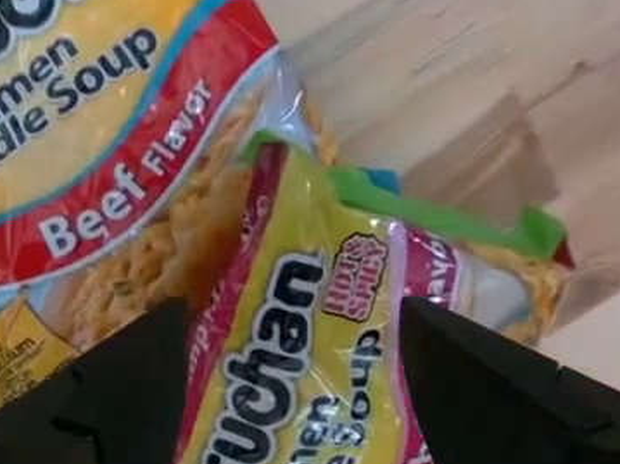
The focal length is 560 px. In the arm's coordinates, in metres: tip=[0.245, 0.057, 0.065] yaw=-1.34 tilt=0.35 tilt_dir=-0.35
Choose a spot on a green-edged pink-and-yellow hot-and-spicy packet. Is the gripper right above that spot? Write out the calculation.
Green-edged pink-and-yellow hot-and-spicy packet: at (325, 340)
Going straight down, the gripper lands at: (273, 306)
Offset right in the picture ≈ 0.012 m
Offset up in the picture ≈ -0.008 m
Picture right, in the arm's axes = (cos(yaw), sin(yaw)) = (cos(-1.34), sin(-1.34)) = (0.229, -0.973)
Picture up, in the arm's axes = (-sin(yaw), cos(yaw)) = (0.973, 0.229)
Move = offset right × picture right + offset up × picture up = 0.012 × (0.229, -0.973) + (-0.008) × (0.973, 0.229) = (-0.005, -0.014) m
New position = tip + move = (0.245, 0.057) + (-0.005, -0.014) = (0.240, 0.043) m
Distance to move = √((-0.005)² + (-0.014)²) = 0.015 m
Lined up (within 0.02 m)? 0.015 < 0.02, so yes
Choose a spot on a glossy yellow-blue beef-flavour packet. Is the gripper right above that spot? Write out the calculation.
Glossy yellow-blue beef-flavour packet: at (14, 135)
Going straight down, the gripper lands at: (273, 306)
Offset right in the picture ≈ -0.057 m
Offset up in the picture ≈ 0.039 m
Picture right, in the arm's axes = (cos(yaw), sin(yaw)) = (cos(-1.34), sin(-1.34)) = (0.229, -0.973)
Picture up, in the arm's axes = (-sin(yaw), cos(yaw)) = (0.973, 0.229)
Move = offset right × picture right + offset up × picture up = -0.057 × (0.229, -0.973) + 0.039 × (0.973, 0.229) = (0.025, 0.064) m
New position = tip + move = (0.245, 0.057) + (0.025, 0.064) = (0.270, 0.121) m
Distance to move = √(0.025² + 0.064²) = 0.069 m
Lined up (within 0.02 m)? 0.069 ≥ 0.02, so no
